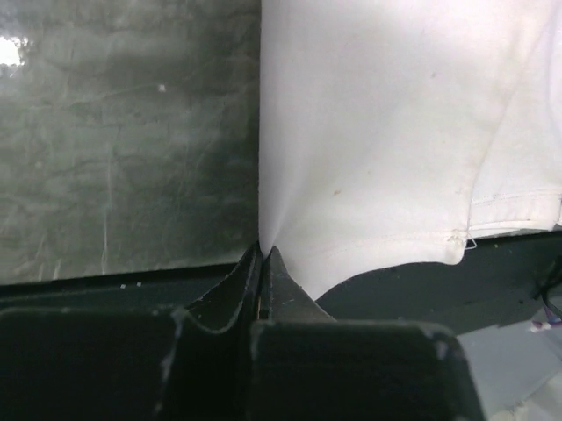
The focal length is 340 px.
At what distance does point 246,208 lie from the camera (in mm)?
154

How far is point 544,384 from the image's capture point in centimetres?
70.8

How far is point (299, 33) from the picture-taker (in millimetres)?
113

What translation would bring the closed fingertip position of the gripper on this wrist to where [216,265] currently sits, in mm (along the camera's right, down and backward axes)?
(-25, 8, -17)

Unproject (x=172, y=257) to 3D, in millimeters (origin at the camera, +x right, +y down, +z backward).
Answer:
(-48, 20, -154)

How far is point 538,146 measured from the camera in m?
0.195

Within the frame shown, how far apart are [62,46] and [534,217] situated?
0.907 feet

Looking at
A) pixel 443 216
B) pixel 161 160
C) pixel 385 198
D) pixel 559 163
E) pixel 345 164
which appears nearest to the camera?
pixel 161 160

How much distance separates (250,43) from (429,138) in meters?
0.094

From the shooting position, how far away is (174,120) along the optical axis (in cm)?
12.0

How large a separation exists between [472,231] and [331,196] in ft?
0.404

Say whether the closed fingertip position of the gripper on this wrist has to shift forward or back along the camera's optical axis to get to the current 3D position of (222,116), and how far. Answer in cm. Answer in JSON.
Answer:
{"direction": "back", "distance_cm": 2.4}

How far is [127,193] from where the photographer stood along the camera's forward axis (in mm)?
129

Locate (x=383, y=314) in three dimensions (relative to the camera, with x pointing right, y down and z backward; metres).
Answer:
(0.076, 0.075, -0.252)

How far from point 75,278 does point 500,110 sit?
209 millimetres

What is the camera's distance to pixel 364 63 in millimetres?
126

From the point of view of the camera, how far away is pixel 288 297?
0.089 metres

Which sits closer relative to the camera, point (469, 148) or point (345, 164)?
point (345, 164)

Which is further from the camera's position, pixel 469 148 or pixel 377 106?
pixel 469 148

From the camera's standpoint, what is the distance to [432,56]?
13.6 centimetres

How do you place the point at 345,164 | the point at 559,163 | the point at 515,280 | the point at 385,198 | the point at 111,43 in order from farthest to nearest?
1. the point at 515,280
2. the point at 559,163
3. the point at 385,198
4. the point at 345,164
5. the point at 111,43

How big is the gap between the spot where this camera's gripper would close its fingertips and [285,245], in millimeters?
14

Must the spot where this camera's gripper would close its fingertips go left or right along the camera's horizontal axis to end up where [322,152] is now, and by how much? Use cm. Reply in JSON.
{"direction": "right", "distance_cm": 2.3}

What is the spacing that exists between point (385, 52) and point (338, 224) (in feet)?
0.253

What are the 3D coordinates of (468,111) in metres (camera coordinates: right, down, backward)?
(0.088, -0.047, -0.159)

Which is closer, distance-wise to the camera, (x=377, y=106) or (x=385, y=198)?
(x=377, y=106)

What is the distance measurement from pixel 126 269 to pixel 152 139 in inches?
2.42
